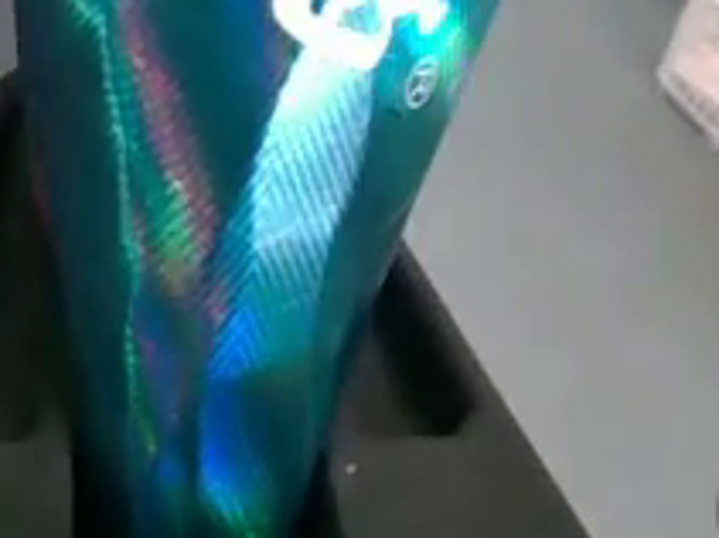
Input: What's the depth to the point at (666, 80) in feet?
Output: 7.1 ft
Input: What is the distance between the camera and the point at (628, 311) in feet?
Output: 5.7 ft
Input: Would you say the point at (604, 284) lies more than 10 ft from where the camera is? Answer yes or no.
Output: No
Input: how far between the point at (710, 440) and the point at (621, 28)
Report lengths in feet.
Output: 3.2 ft
